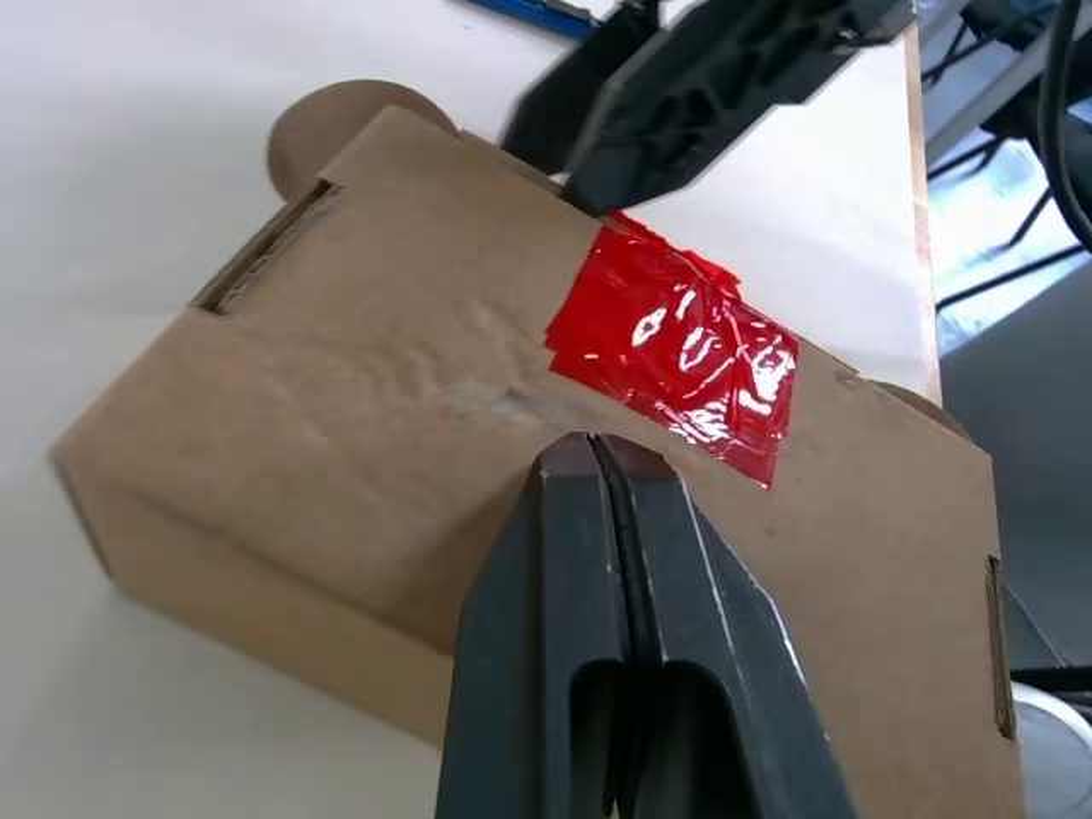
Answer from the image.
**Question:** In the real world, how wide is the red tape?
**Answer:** 4.7 centimetres

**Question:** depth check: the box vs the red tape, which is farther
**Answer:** the red tape

